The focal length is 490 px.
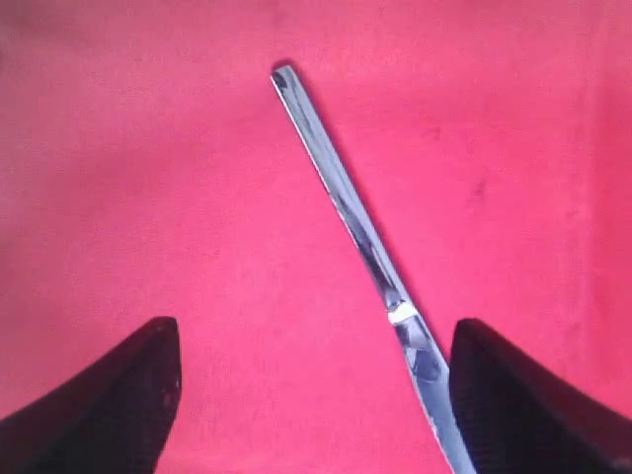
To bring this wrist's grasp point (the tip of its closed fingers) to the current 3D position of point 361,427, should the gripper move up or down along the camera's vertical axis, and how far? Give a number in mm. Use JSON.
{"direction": "down", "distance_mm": 49}

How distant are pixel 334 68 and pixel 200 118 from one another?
58 millimetres

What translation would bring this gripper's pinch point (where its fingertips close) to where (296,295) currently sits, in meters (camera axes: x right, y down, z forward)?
(-0.006, -0.001, 0.075)

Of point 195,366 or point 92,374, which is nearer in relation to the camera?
point 92,374

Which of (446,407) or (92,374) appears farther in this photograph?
(446,407)

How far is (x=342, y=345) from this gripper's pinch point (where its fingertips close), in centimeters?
7.6

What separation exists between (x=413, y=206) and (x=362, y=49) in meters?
0.07

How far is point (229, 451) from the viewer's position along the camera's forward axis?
0.629ft

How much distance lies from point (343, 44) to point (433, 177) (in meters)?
0.07

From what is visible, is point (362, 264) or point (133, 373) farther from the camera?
point (362, 264)

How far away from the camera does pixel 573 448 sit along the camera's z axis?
0.07 m

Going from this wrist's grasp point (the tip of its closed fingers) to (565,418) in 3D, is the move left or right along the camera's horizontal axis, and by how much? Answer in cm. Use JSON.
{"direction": "right", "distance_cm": 3.9}

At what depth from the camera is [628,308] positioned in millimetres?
190

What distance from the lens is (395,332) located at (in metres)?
0.19

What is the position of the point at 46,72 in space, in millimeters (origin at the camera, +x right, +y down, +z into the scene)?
(-110, -60, 203)

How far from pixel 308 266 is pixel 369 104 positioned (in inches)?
2.76

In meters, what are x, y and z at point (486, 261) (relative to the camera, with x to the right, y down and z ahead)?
(0.068, 0.017, 0.193)

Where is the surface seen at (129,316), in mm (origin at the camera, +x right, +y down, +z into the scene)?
(-74, 40, 198)

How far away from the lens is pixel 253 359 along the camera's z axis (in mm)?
194

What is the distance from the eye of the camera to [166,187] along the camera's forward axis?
0.20 meters

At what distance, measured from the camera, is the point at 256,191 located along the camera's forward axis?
19.7 cm

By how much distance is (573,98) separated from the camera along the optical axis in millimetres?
198

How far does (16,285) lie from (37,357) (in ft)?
0.10

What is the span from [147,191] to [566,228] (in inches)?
6.62

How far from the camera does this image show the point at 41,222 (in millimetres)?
201
